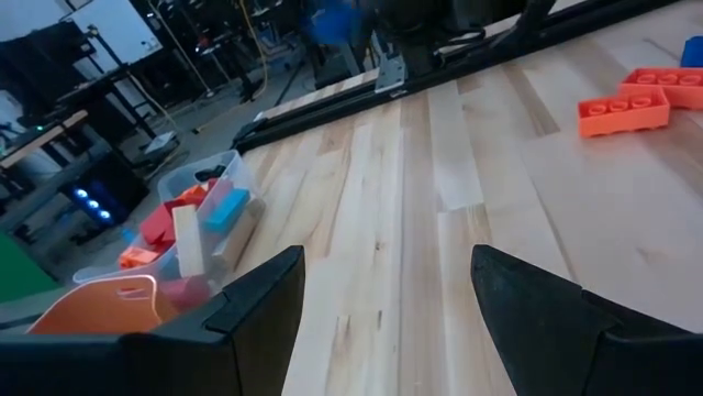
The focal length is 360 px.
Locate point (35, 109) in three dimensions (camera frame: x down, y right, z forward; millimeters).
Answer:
(-825, -2876, 3171)

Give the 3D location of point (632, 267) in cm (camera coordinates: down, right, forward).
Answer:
(4.3, 17.8, 22.6)

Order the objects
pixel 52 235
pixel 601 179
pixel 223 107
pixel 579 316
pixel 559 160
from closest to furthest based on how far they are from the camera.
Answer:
pixel 579 316 < pixel 601 179 < pixel 559 160 < pixel 52 235 < pixel 223 107

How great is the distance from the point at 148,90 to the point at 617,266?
5003 millimetres

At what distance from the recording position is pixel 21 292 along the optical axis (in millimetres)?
2641

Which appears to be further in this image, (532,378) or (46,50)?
(46,50)

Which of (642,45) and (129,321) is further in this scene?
(642,45)

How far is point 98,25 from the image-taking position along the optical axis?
11.707ft

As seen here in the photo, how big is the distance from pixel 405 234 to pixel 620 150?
0.20m

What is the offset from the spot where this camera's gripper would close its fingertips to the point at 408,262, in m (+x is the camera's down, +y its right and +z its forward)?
(0.034, 0.036, 0.197)

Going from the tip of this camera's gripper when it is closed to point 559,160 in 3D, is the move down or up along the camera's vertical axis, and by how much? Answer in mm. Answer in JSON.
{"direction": "up", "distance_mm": 57}

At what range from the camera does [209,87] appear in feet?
14.50

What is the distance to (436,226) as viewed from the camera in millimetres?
325

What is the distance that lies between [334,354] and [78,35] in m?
4.35

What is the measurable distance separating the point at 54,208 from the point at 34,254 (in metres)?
0.72

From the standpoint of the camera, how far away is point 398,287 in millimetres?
291

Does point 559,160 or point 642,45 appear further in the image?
point 642,45

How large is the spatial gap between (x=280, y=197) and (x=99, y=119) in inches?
154.86

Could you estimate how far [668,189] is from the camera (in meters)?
0.26

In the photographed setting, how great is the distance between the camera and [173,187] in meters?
0.50

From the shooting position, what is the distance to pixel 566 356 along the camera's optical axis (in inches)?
2.58

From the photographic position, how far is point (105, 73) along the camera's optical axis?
3.60 meters

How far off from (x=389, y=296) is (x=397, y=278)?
0.02m

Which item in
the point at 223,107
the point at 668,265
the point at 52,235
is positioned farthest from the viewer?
the point at 223,107

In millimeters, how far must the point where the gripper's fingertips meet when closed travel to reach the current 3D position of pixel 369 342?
175

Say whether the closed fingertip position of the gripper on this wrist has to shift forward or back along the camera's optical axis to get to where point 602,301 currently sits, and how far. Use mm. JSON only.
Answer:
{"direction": "back", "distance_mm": 40}

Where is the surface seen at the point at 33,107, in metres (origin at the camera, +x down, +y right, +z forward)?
(-0.842, -2.887, 3.162)
